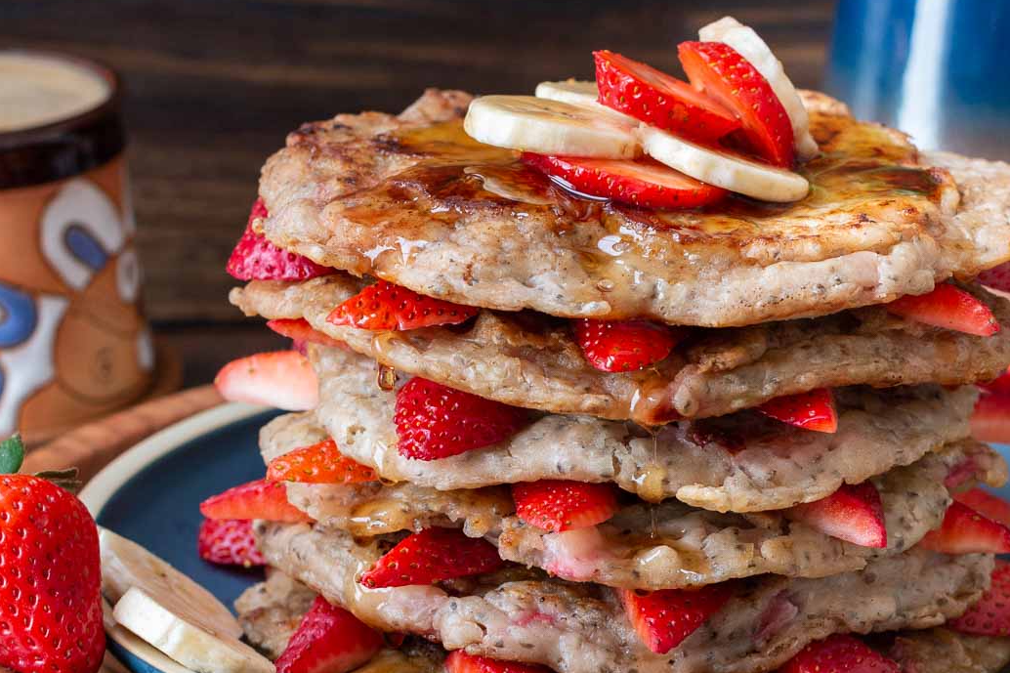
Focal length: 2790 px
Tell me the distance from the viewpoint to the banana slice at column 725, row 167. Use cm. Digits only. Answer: 47.9
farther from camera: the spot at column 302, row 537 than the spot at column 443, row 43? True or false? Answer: False.
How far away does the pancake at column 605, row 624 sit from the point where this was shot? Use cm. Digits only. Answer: 48.5
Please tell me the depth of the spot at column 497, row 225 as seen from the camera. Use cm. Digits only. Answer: 46.8
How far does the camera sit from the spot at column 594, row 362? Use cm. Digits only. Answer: 46.4
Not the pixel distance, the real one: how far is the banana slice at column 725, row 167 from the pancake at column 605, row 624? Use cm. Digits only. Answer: 8.2
